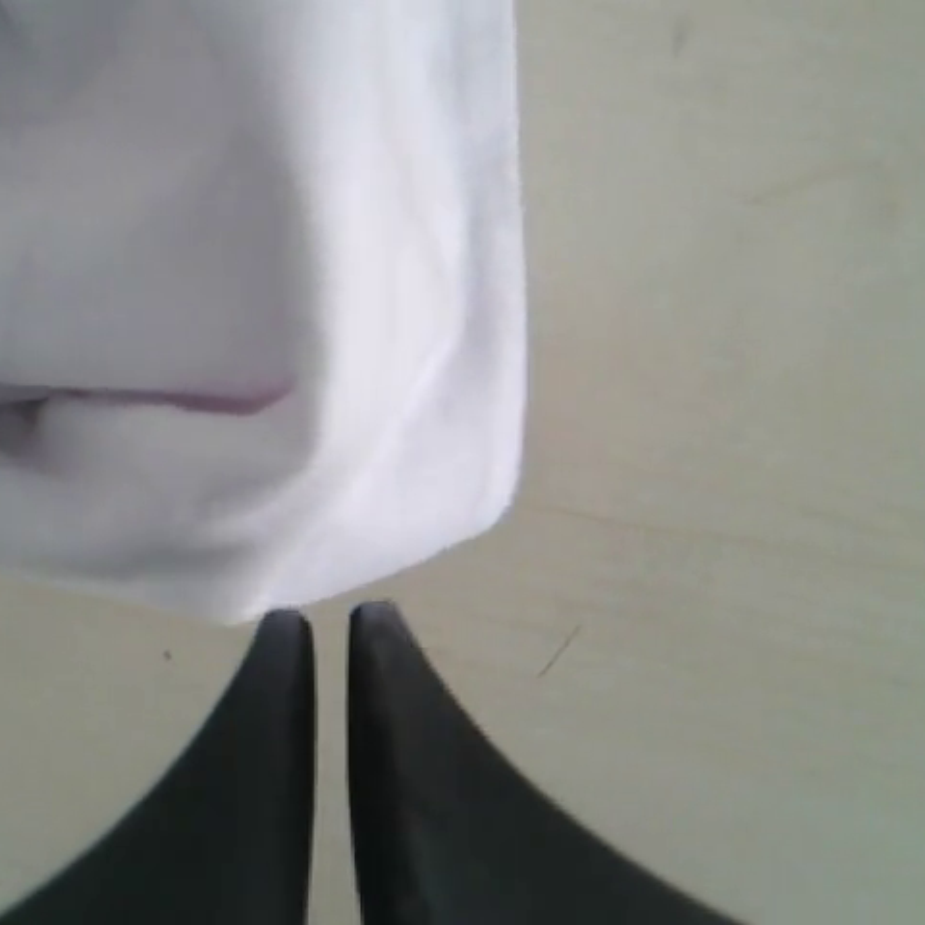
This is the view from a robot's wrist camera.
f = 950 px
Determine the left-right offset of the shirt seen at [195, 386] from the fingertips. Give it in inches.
The lateral offset of the shirt seen at [195, 386] from the gripper fingertips is 1.0 inches left.

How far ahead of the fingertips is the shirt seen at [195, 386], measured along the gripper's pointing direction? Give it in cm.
The forward offset of the shirt seen at [195, 386] from the gripper's fingertips along the gripper's pointing direction is 7.5 centimetres.

